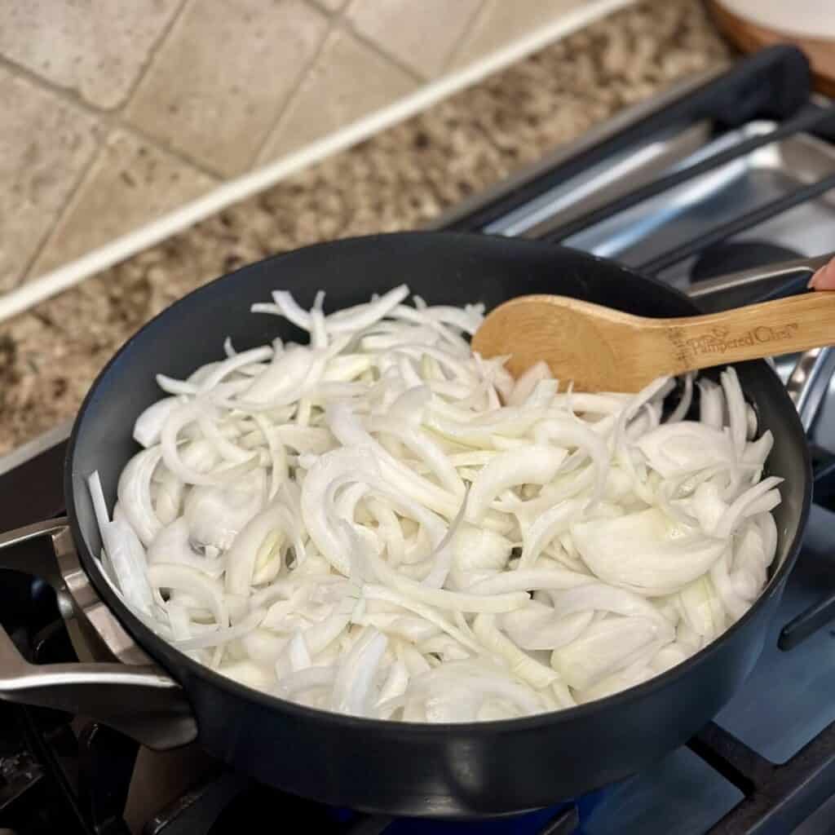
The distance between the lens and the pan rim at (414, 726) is 61.9 centimeters.
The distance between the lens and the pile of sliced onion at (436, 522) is 72.1 centimeters.
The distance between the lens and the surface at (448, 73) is 105.8 centimeters.
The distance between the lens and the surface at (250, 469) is 76.4 centimeters.
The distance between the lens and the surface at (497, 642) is 68.9 centimeters.
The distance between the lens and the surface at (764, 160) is 99.3 centimeters.
